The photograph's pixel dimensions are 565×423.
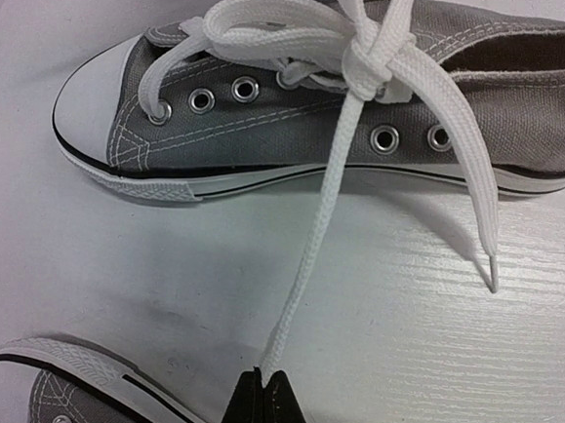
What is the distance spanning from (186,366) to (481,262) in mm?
131

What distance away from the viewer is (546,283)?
0.348 ft

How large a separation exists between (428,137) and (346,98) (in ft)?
0.10

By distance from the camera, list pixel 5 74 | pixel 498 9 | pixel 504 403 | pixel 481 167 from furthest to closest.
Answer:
pixel 5 74 → pixel 498 9 → pixel 504 403 → pixel 481 167

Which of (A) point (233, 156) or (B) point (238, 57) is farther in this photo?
(A) point (233, 156)

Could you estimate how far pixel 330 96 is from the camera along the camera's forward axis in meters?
0.10

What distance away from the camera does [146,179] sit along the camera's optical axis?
0.12 m

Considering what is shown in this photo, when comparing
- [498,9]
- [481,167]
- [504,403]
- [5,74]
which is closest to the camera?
[481,167]

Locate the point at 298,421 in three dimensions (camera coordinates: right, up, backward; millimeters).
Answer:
(4, -47, -65)

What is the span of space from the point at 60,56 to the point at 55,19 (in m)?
0.07

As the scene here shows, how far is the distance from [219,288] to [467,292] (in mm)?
102

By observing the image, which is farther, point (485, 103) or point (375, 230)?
point (375, 230)

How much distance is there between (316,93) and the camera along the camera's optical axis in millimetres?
103

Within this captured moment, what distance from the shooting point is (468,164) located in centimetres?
7.3

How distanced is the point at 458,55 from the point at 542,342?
11.6 centimetres

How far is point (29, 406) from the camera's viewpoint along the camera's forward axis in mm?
95

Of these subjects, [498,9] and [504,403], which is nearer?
[504,403]

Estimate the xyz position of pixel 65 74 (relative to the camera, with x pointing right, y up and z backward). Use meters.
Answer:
(-0.160, 0.103, -0.196)

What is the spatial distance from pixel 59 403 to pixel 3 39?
0.40 metres

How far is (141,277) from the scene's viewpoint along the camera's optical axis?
0.14m

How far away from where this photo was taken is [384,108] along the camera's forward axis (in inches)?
3.55

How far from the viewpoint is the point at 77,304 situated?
0.15 meters

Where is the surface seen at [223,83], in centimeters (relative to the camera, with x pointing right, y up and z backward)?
(-2.0, 4.4, -10.8)
